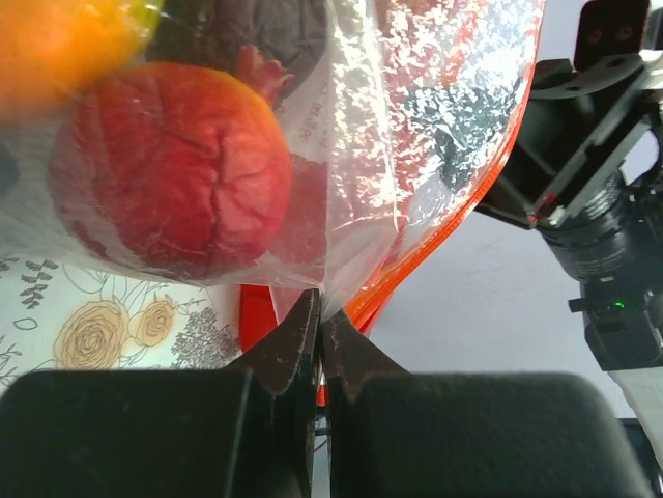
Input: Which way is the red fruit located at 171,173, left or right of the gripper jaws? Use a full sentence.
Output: In this image, the red fruit located at 171,173 sits on the gripper's left.
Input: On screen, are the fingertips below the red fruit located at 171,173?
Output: Yes.
